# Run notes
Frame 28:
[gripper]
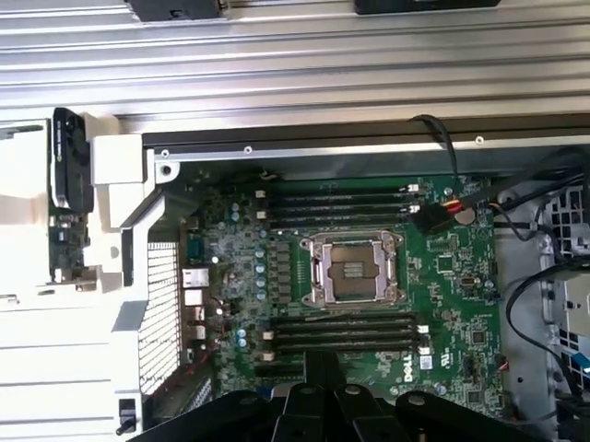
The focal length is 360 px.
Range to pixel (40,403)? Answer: 382 millimeters
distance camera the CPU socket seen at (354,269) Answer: 361 millimeters
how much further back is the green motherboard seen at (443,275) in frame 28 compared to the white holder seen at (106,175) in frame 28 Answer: 144 millimeters
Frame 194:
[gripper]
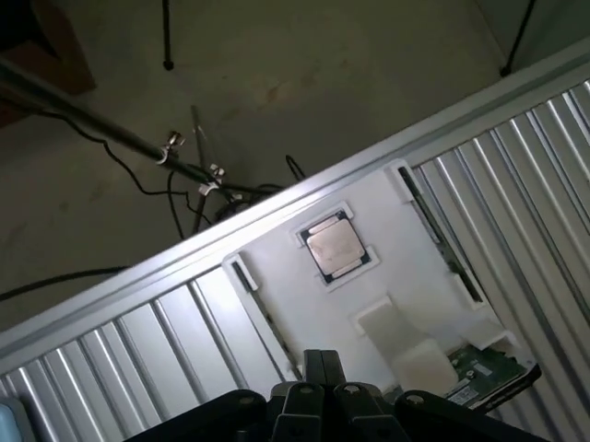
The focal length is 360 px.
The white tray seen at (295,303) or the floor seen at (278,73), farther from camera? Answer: the floor
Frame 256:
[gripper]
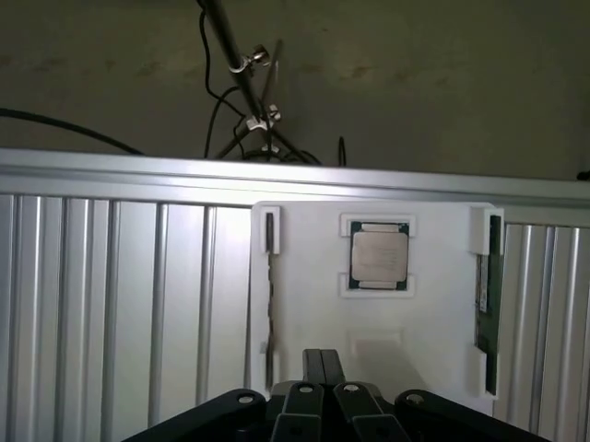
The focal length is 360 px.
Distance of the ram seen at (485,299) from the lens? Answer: 275 millimeters
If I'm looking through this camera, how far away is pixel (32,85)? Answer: 1165 millimeters
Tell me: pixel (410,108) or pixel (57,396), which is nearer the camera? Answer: pixel (57,396)
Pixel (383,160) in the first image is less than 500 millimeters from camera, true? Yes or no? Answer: yes
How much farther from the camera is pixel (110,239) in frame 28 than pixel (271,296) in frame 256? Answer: 99 millimeters
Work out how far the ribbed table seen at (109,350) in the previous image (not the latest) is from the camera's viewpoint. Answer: 343 millimeters
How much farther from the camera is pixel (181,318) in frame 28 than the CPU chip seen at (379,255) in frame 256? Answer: 56 millimeters
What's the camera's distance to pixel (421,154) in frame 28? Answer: 230 millimeters
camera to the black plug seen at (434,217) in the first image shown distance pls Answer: 230 millimeters
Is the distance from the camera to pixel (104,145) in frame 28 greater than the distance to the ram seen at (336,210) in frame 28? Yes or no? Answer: no
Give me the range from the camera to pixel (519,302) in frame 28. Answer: 367 millimeters
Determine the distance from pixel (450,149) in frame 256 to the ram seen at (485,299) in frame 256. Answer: 1002 millimeters
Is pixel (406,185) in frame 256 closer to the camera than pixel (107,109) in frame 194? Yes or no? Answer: yes
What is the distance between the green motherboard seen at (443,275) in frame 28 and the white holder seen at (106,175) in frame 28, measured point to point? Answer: 309 millimeters
